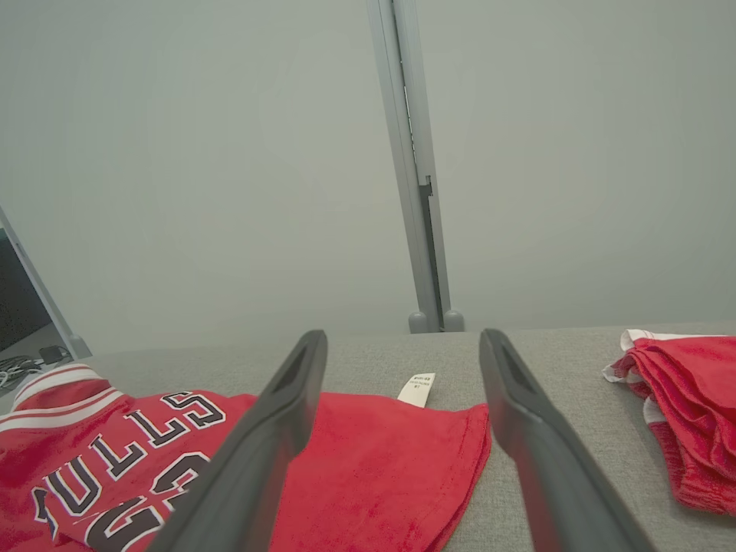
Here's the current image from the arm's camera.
pixel column 277, row 124-pixel column 572, row 101 closer to camera: pixel column 572, row 101
pixel column 103, row 445 distance from lens: 0.293 meters
closer: pixel column 487, row 458 or pixel column 334, row 50: pixel column 487, row 458
distance between pixel column 392, row 270 and pixel column 572, row 101: 0.406 meters
pixel column 392, row 270 camera range: 0.755 meters
pixel column 91, row 103 camera distance: 0.771 meters
